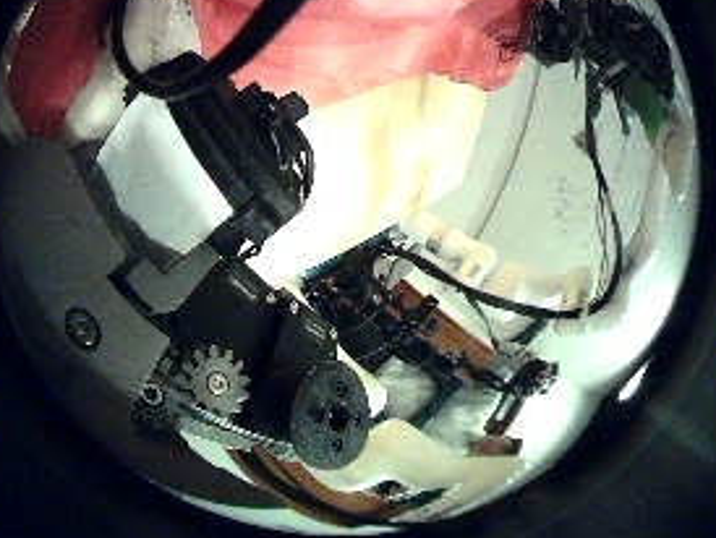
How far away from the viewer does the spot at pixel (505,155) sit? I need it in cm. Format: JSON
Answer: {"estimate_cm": 86.3}
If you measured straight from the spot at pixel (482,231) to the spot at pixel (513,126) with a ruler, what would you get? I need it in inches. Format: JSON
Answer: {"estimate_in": 28.4}
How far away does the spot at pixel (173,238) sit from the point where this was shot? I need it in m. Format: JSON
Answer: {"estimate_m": 0.181}
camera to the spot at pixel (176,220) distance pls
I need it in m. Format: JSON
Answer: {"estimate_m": 0.167}
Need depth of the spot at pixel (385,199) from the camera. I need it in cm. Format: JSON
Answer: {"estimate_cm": 41.5}
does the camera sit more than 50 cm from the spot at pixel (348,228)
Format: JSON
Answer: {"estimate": false}
